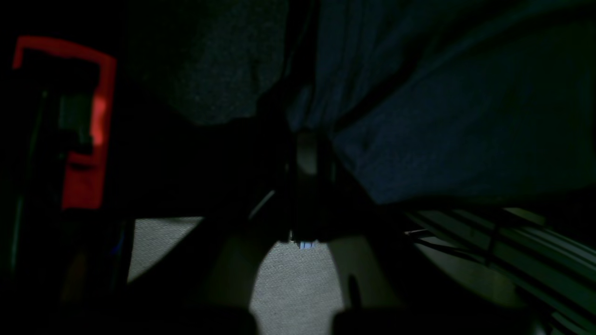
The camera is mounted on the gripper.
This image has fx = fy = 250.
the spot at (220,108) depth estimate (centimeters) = 12.1
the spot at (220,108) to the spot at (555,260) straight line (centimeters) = 29.0
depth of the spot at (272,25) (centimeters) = 11.9
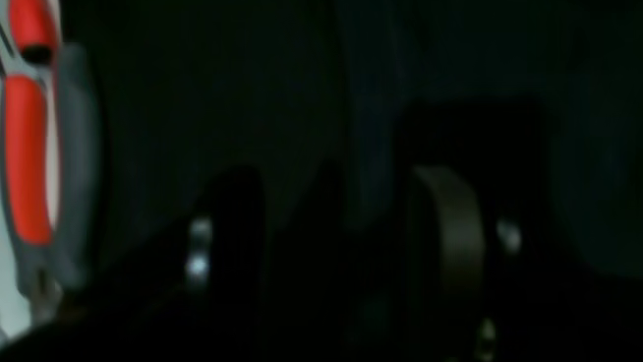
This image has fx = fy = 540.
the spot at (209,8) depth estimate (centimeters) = 21.4
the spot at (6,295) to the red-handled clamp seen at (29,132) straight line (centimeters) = 8.1
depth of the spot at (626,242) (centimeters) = 12.9
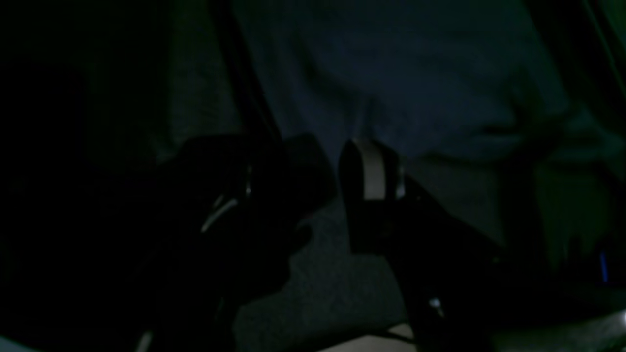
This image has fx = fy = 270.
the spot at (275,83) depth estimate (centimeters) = 13.5
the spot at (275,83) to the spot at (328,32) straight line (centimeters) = 4.6
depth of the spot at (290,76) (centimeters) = 13.8
